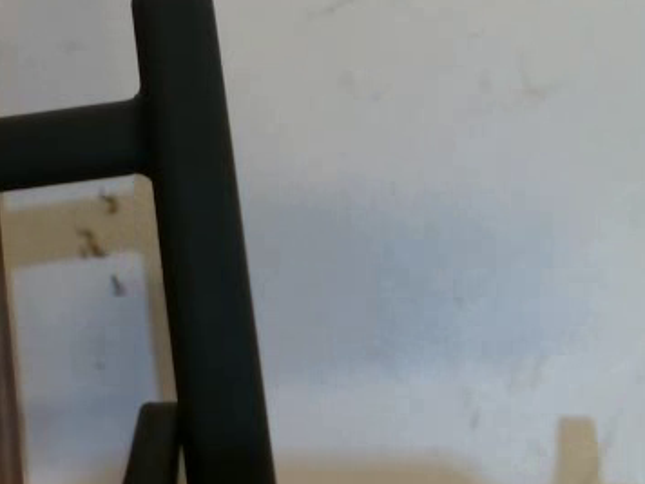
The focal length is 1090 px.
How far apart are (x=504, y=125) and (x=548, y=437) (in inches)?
2.86

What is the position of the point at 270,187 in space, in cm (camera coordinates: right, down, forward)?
(-1.2, -1.3, 26.2)

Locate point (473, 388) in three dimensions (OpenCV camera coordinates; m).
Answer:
(0.034, 0.033, 0.254)

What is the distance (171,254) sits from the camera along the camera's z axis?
173mm

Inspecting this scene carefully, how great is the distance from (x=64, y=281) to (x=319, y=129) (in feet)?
0.234

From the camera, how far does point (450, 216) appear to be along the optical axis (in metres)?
0.260

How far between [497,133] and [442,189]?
0.019 meters

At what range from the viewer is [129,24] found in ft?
0.880

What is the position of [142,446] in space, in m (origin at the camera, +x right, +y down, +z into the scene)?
(-0.026, 0.030, 0.158)

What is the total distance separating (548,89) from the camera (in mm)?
265

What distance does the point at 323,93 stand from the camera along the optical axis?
0.870 feet

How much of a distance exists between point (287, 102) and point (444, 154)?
0.130 ft

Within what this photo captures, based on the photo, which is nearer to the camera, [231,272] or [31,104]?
[231,272]

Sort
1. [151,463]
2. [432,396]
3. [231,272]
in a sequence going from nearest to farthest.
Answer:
[151,463] → [231,272] → [432,396]

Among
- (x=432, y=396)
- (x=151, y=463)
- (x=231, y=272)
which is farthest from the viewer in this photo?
(x=432, y=396)

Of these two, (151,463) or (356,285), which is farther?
(356,285)

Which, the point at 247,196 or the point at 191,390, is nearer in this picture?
the point at 191,390

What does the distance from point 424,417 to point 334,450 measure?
0.072 feet

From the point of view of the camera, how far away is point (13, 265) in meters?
0.258

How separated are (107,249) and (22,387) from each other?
1.50 inches

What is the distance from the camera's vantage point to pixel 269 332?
10.09 inches

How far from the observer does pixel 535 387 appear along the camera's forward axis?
0.834ft

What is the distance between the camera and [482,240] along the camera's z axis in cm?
25.9
